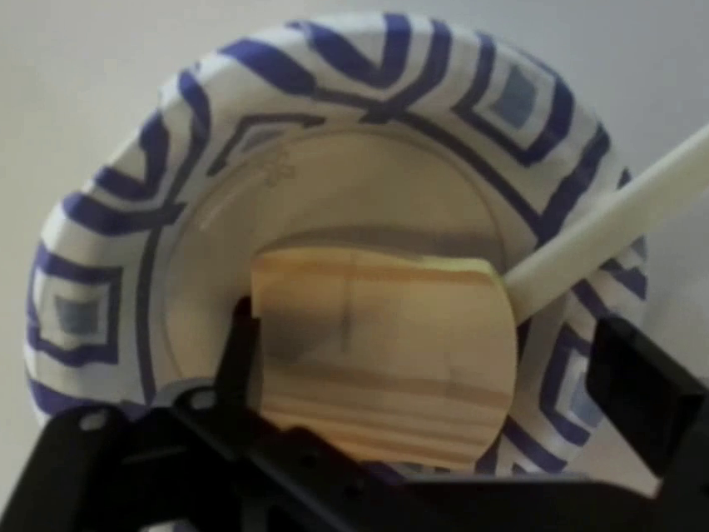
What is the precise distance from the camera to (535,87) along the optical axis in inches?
5.21

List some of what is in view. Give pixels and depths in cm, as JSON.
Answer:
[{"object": "tan sachet", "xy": [387, 355], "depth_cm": 15.9}, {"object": "bowl", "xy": [83, 312], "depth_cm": 13.7}]

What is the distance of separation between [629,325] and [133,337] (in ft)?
0.410

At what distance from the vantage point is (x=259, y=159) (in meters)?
0.161

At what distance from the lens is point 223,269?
17.2 cm

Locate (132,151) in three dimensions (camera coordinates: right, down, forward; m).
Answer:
(-0.045, -0.023, 0.121)

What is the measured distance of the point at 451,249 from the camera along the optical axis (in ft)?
0.586

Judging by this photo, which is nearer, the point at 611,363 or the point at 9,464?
the point at 611,363

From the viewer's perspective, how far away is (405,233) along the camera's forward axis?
6.97 inches

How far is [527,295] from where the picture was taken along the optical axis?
15.5cm

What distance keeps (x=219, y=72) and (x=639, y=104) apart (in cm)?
11.1

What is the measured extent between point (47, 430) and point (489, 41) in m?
0.112

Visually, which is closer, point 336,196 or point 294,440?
point 294,440

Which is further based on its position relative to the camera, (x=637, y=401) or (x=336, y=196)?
(x=336, y=196)

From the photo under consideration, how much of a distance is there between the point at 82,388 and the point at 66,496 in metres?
0.061

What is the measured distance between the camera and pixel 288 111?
134 mm

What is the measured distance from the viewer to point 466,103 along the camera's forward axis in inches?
5.28

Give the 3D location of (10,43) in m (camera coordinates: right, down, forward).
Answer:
(-0.094, -0.061, 0.162)
